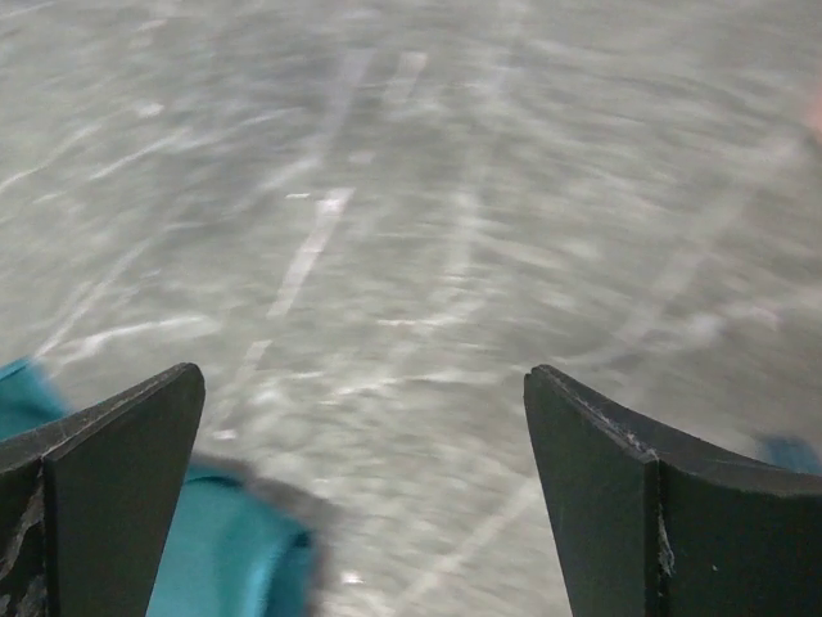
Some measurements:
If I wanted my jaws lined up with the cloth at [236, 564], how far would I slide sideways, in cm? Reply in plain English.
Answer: Roughly 6.9 cm left for the cloth at [236, 564].
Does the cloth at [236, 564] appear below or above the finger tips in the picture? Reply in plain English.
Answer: The cloth at [236, 564] appears below the finger tips in the picture.
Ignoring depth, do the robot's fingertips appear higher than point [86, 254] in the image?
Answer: No.
